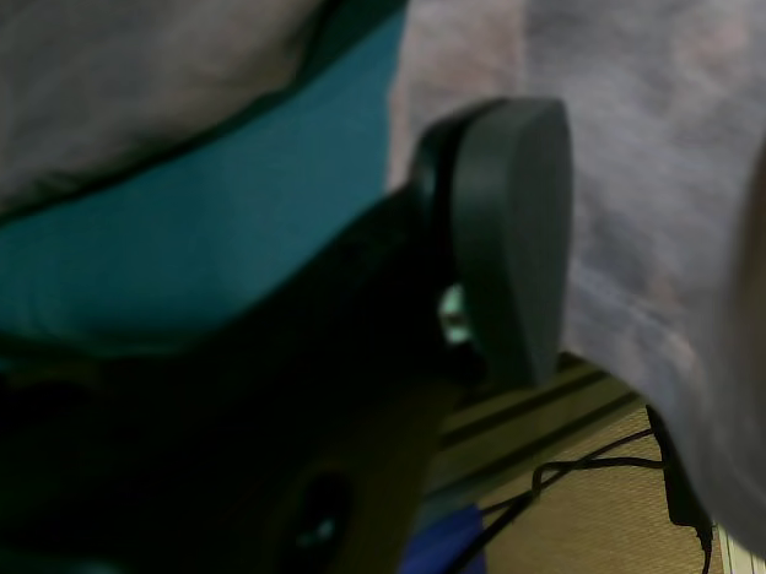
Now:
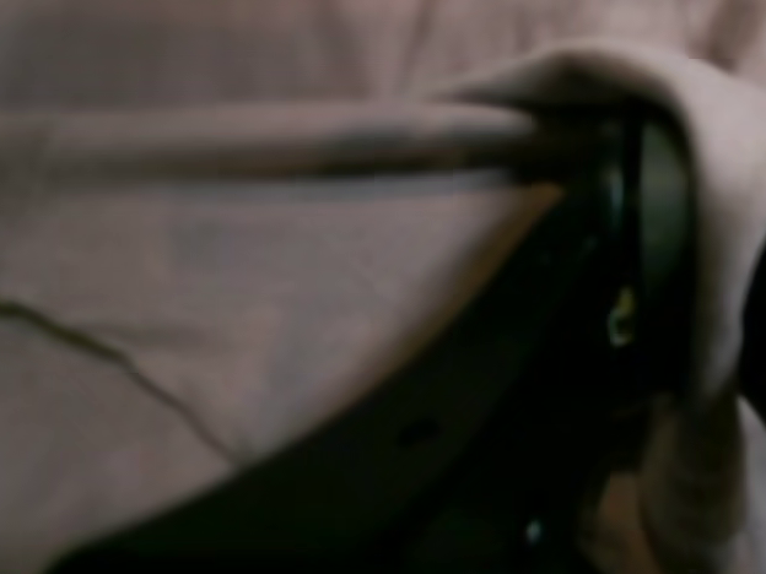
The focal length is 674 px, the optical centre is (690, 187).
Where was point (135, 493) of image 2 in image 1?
out of view
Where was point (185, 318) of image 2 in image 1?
out of view
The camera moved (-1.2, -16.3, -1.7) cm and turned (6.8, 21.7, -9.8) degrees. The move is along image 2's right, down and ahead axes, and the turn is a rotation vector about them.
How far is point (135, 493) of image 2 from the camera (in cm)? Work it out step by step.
Match in image 1: out of view, so can't triangulate
Depth ≈ 12.3 cm
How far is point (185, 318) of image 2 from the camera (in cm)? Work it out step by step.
Match in image 1: out of view, so can't triangulate
Depth ≈ 12.6 cm
